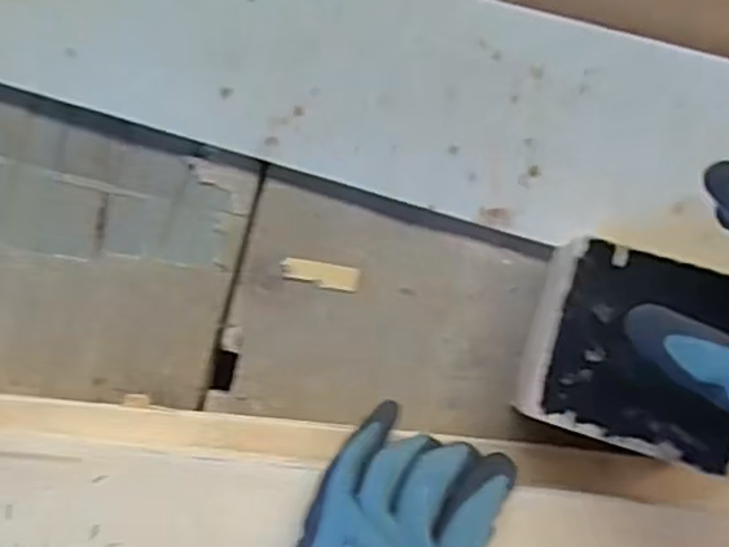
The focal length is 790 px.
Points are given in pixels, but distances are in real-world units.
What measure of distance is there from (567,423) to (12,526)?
28.1cm

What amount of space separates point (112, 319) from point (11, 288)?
0.07 meters

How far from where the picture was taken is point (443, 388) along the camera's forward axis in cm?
44.3

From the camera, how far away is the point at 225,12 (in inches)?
17.02

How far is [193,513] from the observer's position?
1.312ft

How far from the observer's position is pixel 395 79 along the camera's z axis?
43.0cm

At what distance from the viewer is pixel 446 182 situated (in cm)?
44.1

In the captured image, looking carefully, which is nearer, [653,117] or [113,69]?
[653,117]

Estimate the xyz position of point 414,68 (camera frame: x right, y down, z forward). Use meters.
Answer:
(0.027, -0.110, 0.425)

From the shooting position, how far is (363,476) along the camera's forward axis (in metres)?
0.38

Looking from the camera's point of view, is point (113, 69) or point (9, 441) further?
point (113, 69)

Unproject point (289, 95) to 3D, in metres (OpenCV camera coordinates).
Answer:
(-0.042, -0.100, 0.442)

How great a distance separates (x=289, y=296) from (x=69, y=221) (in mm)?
144

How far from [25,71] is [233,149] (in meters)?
0.14

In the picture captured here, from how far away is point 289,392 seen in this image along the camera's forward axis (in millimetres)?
454

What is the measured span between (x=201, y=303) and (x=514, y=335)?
0.18 meters

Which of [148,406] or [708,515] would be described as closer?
[708,515]

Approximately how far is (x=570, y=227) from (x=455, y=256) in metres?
0.07

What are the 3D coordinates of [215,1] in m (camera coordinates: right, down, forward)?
(-0.082, -0.150, 0.431)

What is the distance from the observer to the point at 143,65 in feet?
1.49

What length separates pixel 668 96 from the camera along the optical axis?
1.334ft
